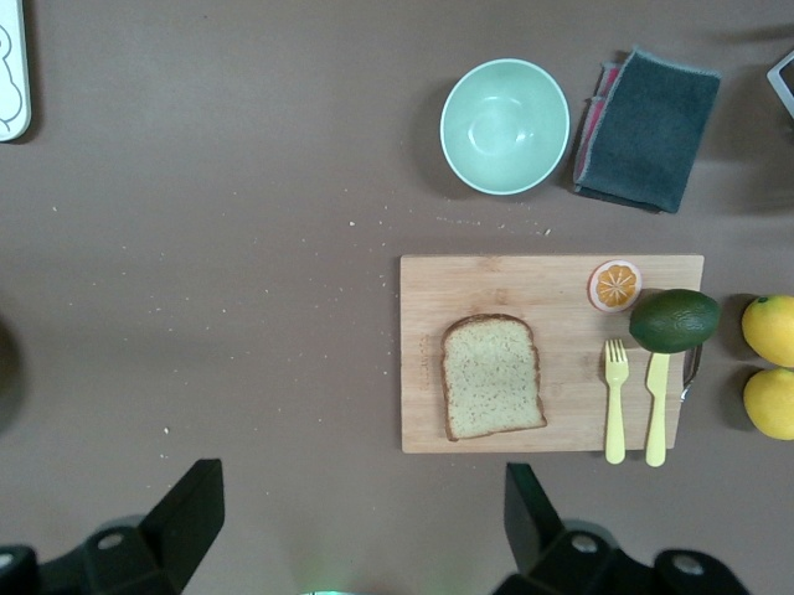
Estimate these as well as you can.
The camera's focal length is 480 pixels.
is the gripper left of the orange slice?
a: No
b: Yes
b
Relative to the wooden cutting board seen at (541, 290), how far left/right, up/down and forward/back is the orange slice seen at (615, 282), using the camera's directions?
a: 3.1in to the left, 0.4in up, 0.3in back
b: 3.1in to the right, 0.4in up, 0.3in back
b
